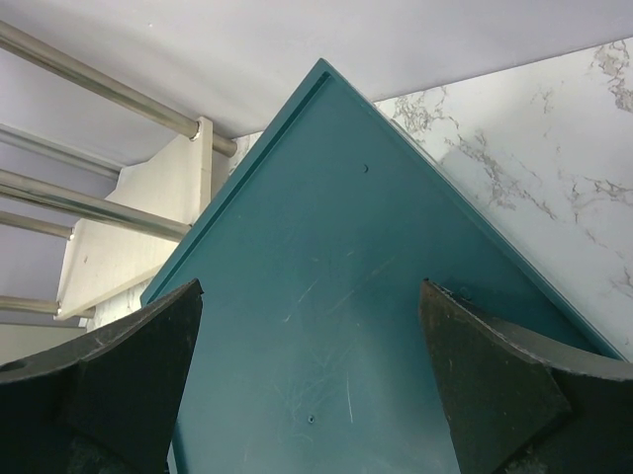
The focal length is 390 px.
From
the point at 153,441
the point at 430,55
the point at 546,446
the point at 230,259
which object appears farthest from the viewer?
the point at 430,55

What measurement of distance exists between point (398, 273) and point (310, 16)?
0.253 m

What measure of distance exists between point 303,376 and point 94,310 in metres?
0.752

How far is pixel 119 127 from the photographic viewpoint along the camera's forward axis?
2.091 feet

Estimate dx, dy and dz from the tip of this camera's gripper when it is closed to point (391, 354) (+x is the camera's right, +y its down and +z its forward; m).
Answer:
(0.034, 0.028, 0.011)

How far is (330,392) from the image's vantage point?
0.175 meters

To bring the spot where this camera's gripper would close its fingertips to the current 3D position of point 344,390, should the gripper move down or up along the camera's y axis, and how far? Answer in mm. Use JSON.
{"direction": "down", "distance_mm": 47}

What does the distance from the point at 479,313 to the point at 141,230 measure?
16.03 inches

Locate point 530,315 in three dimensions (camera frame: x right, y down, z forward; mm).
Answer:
(70, 25, 125)

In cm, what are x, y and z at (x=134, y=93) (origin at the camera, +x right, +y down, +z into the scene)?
(-22.3, -17.9, 47.3)

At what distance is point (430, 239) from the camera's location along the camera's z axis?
161 millimetres

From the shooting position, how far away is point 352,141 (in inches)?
8.04

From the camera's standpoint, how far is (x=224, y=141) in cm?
56.5

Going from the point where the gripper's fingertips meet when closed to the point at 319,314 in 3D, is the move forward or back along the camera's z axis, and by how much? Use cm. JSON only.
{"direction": "forward", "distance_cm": 4.1}

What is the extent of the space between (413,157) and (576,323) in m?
0.094

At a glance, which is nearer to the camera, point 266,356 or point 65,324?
point 266,356

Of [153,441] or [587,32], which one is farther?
[587,32]

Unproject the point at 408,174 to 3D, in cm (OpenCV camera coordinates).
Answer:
(4.3, -2.9, 17.6)

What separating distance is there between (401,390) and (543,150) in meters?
0.234

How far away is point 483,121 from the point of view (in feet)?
1.083

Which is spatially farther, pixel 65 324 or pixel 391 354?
pixel 65 324

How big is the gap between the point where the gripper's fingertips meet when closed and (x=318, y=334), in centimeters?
4.7

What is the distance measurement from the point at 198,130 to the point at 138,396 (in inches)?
19.37

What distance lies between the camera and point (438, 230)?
15.9cm

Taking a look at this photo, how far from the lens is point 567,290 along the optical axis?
0.260 m

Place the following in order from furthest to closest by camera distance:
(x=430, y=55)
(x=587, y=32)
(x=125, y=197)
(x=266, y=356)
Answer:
(x=125, y=197)
(x=430, y=55)
(x=587, y=32)
(x=266, y=356)

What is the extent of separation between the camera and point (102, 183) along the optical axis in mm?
900
